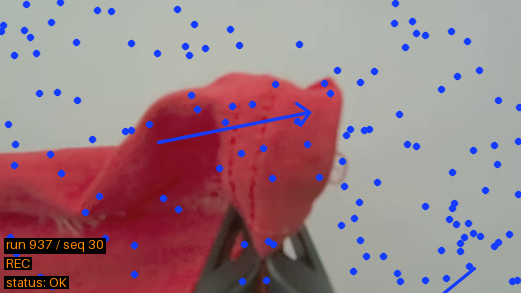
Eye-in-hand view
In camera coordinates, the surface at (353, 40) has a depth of 427 millimeters.
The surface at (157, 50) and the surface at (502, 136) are 351 millimeters apart.
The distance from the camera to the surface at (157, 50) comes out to 464 millimeters.
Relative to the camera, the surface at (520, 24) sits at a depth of 397 millimeters.
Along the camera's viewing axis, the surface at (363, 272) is 466 millimeters out.
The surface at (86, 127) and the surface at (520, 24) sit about 447 millimeters from each other.
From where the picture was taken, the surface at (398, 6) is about 415 millimeters away.
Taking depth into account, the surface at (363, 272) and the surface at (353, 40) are 241 millimeters apart.
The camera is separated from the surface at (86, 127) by 493 millimeters.
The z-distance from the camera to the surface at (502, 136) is 415 millimeters.
